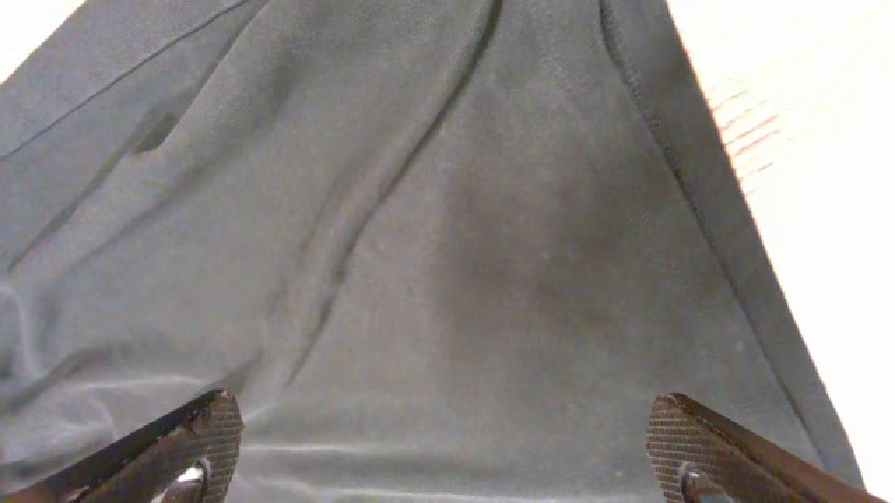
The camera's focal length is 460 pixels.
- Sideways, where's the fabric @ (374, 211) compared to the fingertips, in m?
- 0.031m to the left
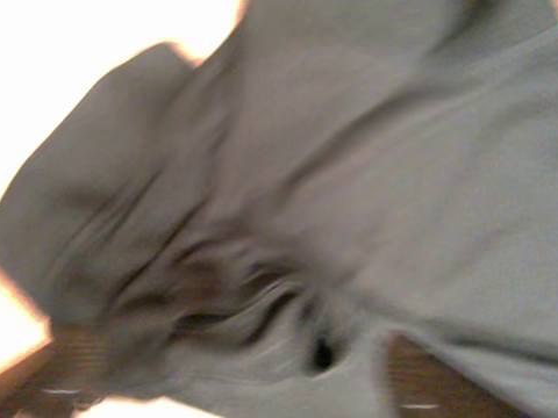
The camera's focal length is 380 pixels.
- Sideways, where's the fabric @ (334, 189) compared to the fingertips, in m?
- 0.059m to the right
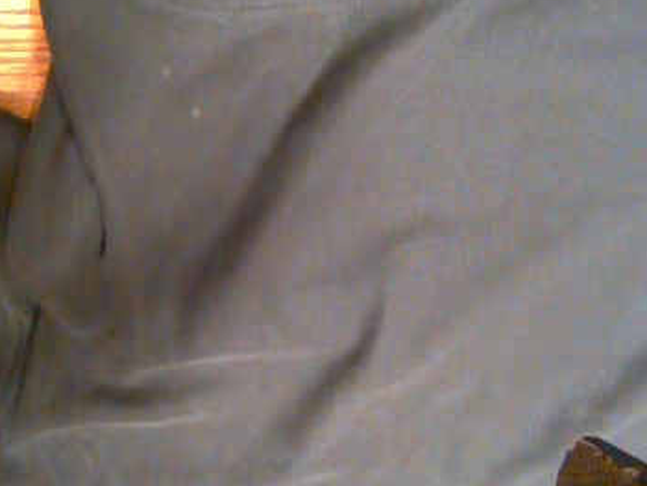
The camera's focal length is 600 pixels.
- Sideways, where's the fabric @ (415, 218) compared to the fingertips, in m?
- 0.059m to the right
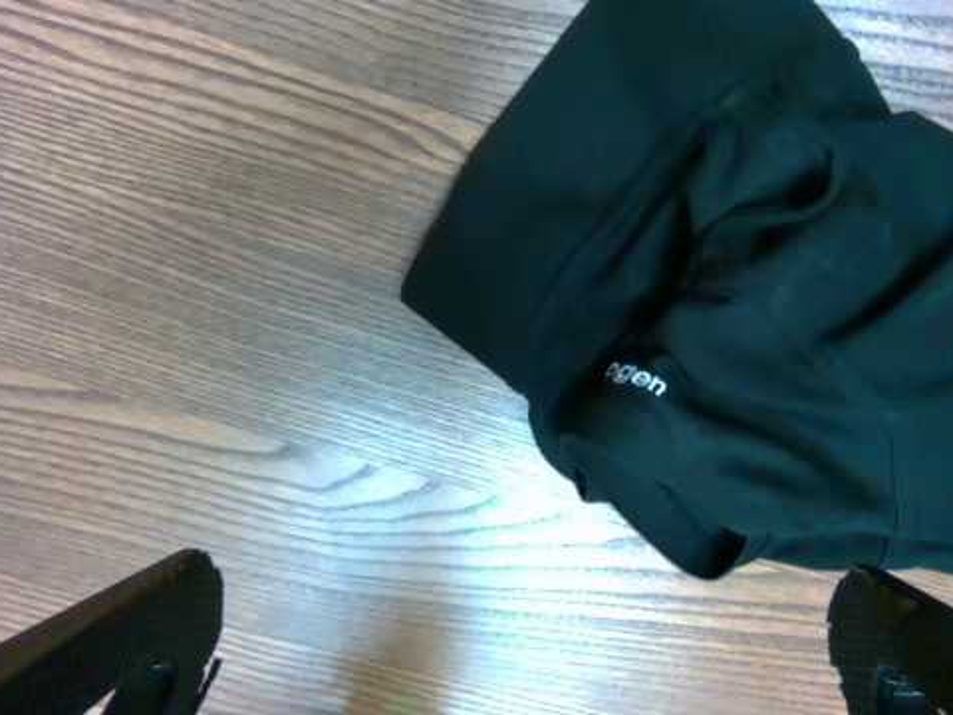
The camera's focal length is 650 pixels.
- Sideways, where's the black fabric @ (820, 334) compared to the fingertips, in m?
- 0.120m to the right
